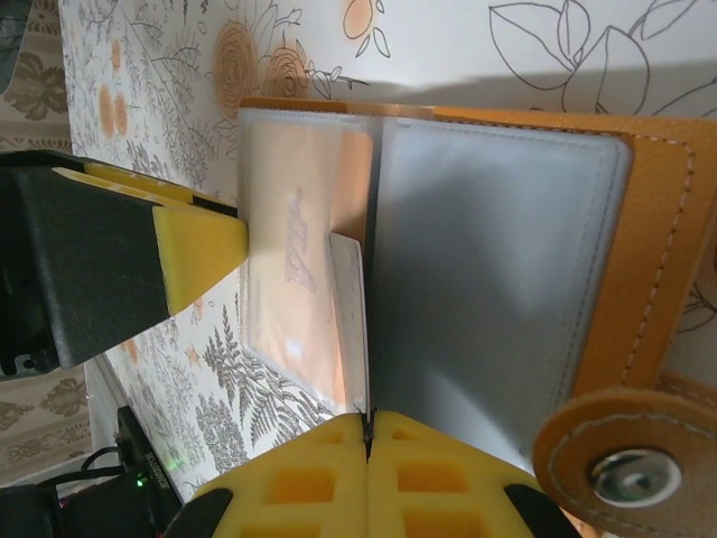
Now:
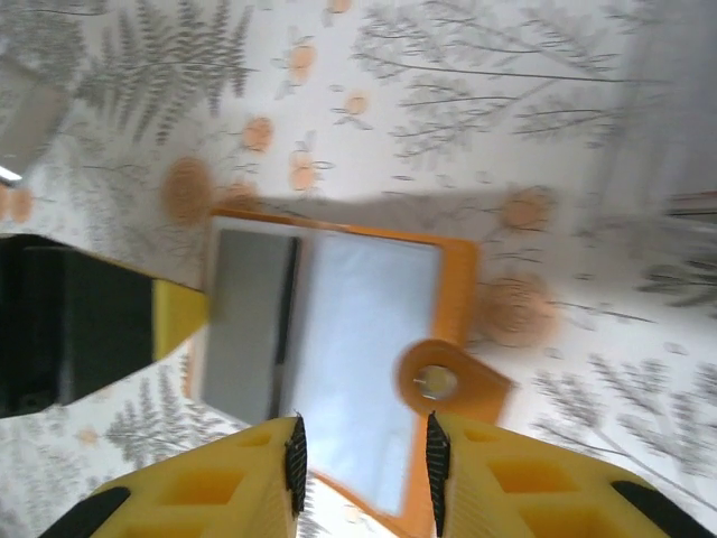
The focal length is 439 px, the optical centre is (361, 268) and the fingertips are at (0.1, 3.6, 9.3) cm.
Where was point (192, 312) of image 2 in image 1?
[218, 246]
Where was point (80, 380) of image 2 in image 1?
[75, 341]
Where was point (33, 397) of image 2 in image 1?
[29, 357]
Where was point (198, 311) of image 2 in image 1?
[229, 242]
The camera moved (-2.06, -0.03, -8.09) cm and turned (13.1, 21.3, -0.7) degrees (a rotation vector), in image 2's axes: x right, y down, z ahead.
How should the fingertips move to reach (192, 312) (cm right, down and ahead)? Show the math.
Same point in image 1: (218, 246)
Lens distortion: small
Corrected for the turn = (218, 246) rotated by (-13.1, -21.3, 0.7) degrees = (-4, 352)
Shift in x = -4 - 192 = -196 px
Pixels from centre = -4 - 361 = -365 px
Depth = (focal length · move right - pixels from centre · move ahead) / shift = (439 · (-2.06) - (-365) · (-8.09)) / (-196) = (-904.34 - 2952.85) / (-196) = -3857.19 / (-196) = 19.7 cm
Right of the camera = (x - centre x) · depth / focal length = (192 - 361) · 19.7 / 439 = -7.6 cm
Down from the camera = (y - centre y) · depth / focal length = (312 - 268) · 19.7 / 439 = 2.0 cm
From the fingertips = (right, down, depth) - fingertips = (-7.6, 2.0, 19.7) - (0.1, 3.6, 9.3) = (-7.7, -1.6, 10.4) cm
Would the fingertips close on that exact spot? no
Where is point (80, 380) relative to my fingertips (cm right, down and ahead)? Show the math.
Same point in image 1: (75, 341)
Lens distortion: small
Corrected for the turn = (75, 341) rotated by (-13.1, -21.3, 0.7) degrees = (-305, 507)
Shift in x = -305 - 80 = -385 px
Pixels from centre = -305 - 361 = -666 px
Depth = (focal length · move right - pixels from centre · move ahead) / shift = (439 · (-2.06) - (-666) · (-8.09)) / (-385) = (-904.34 - 5387.94) / (-385) = -6292.28 / (-385) = 16.3 cm
Right of the camera ≈ -10.6 cm
Down from the camera ≈ 4.2 cm
From the fingertips = (right, down, depth) - fingertips = (-10.6, 4.2, 16.3) - (0.1, 3.6, 9.3) = (-10.7, 0.6, 7.0) cm
Would the fingertips close on that exact spot? no
